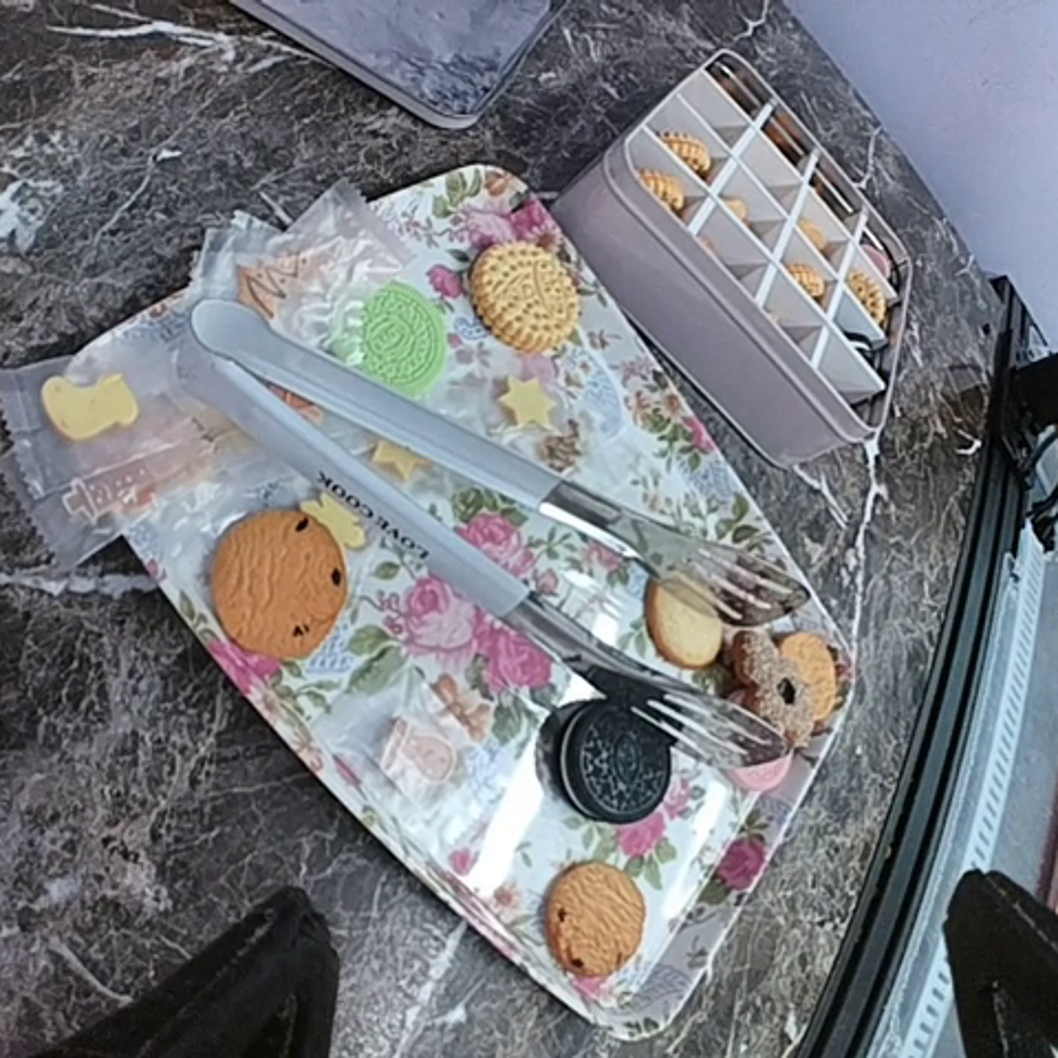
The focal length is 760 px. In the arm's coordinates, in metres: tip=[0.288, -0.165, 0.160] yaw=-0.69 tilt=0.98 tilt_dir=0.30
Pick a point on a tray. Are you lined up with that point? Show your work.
Tray: at (413, 660)
Where the gripper would land if lowered vertically: (330, 851)
Error right in the image ≈ 0.024 m
Error up in the image ≈ 0.061 m
Image right, in the arm's axes = (cos(yaw), sin(yaw)) = (cos(-0.69), sin(-0.69)) = (0.771, -0.637)
Image up, in the arm's axes = (-sin(yaw), cos(yaw)) = (0.637, 0.771)
Move = error right · image right + error up · image up = 0.024 · (0.771, -0.637) + 0.061 · (0.637, 0.771) = (0.057, 0.032) m
New position = tip + move = (0.288, -0.165) + (0.057, 0.032) = (0.345, -0.133) m
Distance to move = √(0.057² + 0.032²) = 0.065 m
Lined up (within 0.02 m)? 0.065 ≥ 0.02, so no
